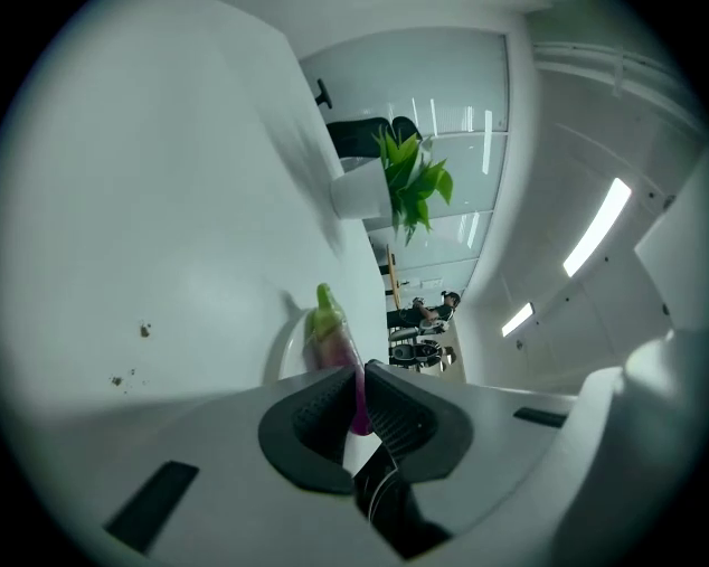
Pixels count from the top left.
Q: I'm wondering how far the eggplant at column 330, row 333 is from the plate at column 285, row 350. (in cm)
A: 4.0 centimetres
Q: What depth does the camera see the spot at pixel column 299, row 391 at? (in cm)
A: 7.0 centimetres
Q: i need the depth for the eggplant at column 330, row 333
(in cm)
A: 14.4 centimetres
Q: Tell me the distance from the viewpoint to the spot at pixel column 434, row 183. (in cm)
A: 23.6 centimetres
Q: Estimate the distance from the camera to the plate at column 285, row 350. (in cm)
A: 12.9 centimetres
